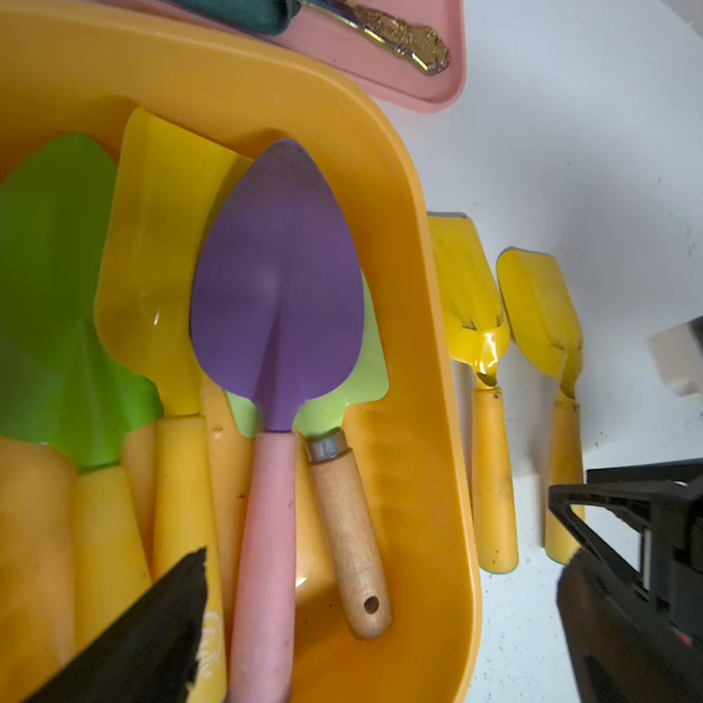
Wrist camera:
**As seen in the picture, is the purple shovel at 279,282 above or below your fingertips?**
The purple shovel at 279,282 appears above the fingertips in the picture.

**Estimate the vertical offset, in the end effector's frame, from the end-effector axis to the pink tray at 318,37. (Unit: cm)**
The up/down move of the end effector in its own frame that lines it up with the pink tray at 318,37 is 12.8 centimetres up.

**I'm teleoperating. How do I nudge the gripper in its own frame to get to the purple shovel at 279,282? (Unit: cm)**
It's 4.4 centimetres left, 3.6 centimetres up and 9.3 centimetres forward.

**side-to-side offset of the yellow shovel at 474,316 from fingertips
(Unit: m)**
Around 0.048 metres right.

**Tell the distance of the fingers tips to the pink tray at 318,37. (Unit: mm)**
Around 230 millimetres to the pink tray at 318,37.

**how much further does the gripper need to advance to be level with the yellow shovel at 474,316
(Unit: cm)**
Around 14.1 centimetres to go.

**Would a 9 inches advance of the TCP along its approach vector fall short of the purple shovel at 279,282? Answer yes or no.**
no

